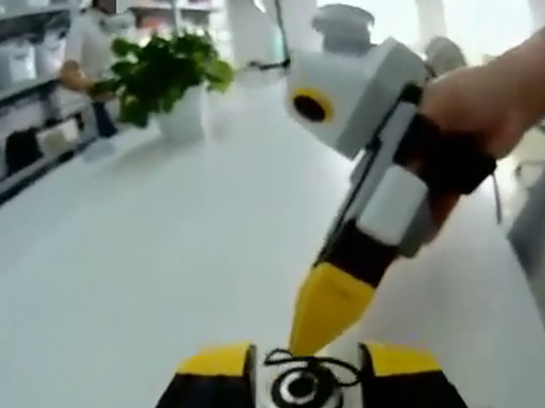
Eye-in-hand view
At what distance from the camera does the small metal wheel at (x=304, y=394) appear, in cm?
13.3 centimetres from the camera.

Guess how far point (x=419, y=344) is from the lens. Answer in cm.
It's about 16.0 centimetres away.

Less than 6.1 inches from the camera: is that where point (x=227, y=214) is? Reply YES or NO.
NO

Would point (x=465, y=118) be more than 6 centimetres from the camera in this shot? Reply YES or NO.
YES

